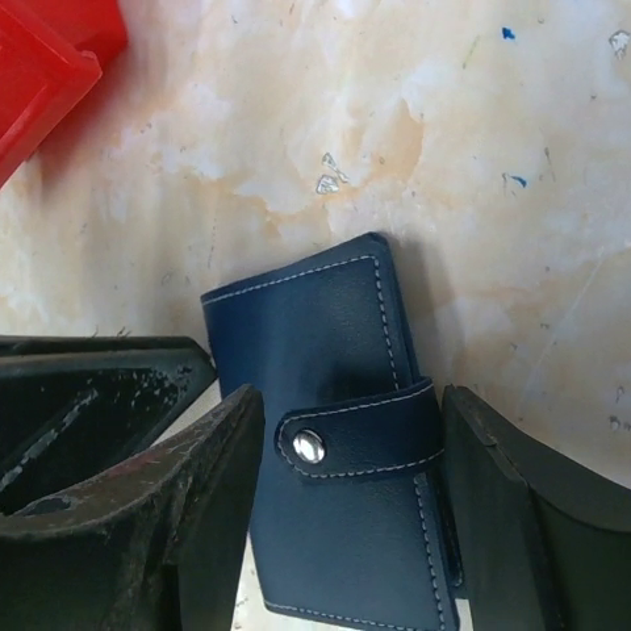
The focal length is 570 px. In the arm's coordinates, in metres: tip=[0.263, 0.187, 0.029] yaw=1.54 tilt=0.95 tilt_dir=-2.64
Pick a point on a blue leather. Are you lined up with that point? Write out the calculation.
Blue leather: pixel (306, 322)
Going straight down, the gripper lands at: (355, 397)
Offset right in the picture ≈ -0.021 m
Offset up in the picture ≈ 0.018 m
Picture right, in the arm's axes = (cos(yaw), sin(yaw)) = (cos(1.54), sin(1.54)) = (0.031, 1.000)
Picture up, in the arm's axes = (-sin(yaw), cos(yaw)) = (-1.000, 0.031)
Move = offset right × picture right + offset up × picture up = -0.021 × (0.031, 1.000) + 0.018 × (-1.000, 0.031) = (-0.019, -0.020) m
New position = tip + move = (0.263, 0.187) + (-0.019, -0.020) = (0.244, 0.167) m
Distance to move = √((-0.019)² + (-0.020)²) = 0.028 m
Lined up (within 0.02 m)? 0.028 ≥ 0.02, so no
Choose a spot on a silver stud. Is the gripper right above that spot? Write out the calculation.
Silver stud: pixel (306, 441)
Going straight down, the gripper lands at: (355, 397)
Offset right in the picture ≈ -0.014 m
Offset up in the picture ≈ -0.013 m
Picture right, in the arm's axes = (cos(yaw), sin(yaw)) = (cos(1.54), sin(1.54)) = (0.031, 1.000)
Picture up, in the arm's axes = (-sin(yaw), cos(yaw)) = (-1.000, 0.031)
Move = offset right × picture right + offset up × picture up = -0.014 × (0.031, 1.000) + (-0.013) × (-1.000, 0.031) = (0.013, -0.014) m
New position = tip + move = (0.263, 0.187) + (0.013, -0.014) = (0.276, 0.173) m
Distance to move = √(0.013² + (-0.014)²) = 0.019 m
Lined up (within 0.02 m)? 0.019 < 0.02, so yes
